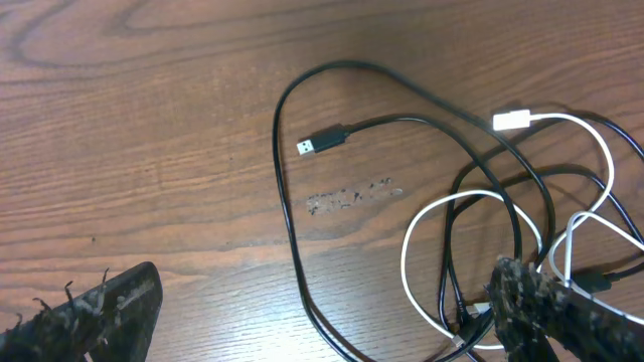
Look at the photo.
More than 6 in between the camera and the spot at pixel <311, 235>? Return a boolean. true
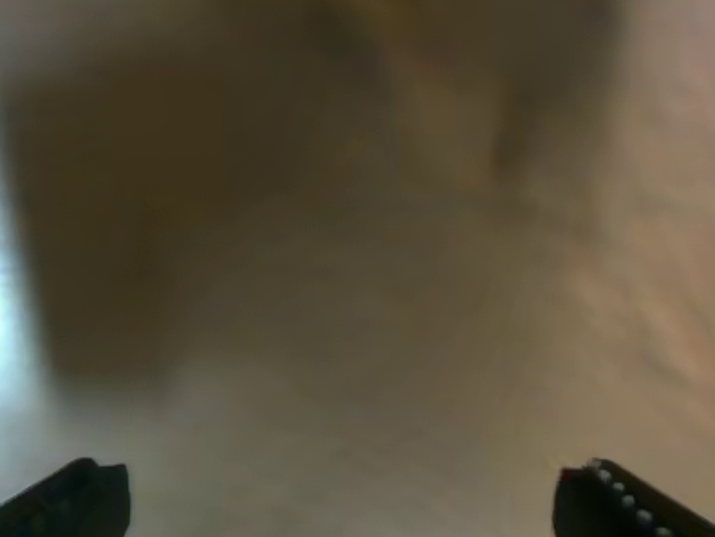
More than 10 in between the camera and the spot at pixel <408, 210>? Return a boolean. false
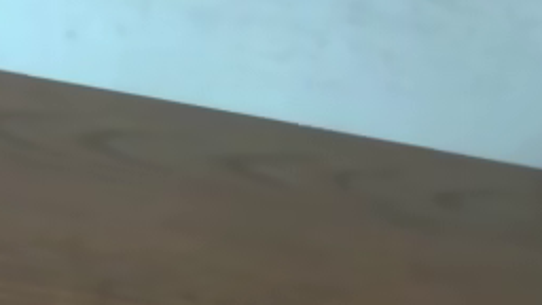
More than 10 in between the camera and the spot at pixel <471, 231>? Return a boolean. true
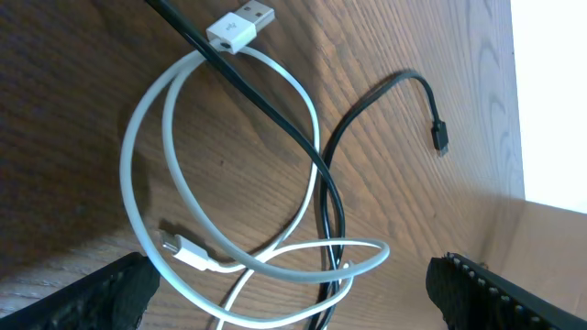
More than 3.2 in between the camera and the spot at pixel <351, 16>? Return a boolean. true
